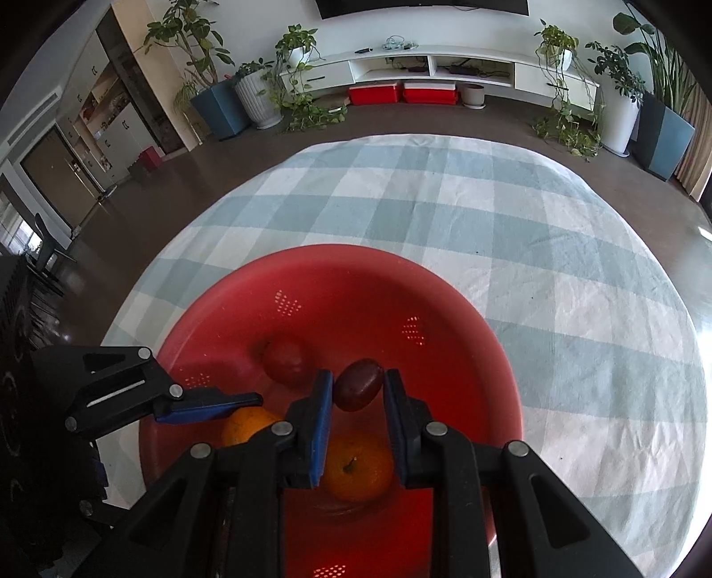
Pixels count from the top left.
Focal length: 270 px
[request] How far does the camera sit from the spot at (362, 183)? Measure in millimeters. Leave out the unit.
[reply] 264
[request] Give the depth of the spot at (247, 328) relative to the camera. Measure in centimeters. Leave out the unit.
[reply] 16.7
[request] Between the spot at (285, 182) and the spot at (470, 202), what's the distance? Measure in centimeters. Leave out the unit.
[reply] 21.3
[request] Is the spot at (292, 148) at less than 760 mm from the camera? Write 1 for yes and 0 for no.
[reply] 0
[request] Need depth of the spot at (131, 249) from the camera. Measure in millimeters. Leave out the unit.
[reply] 1426
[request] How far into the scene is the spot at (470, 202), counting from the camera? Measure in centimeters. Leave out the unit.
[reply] 22.2
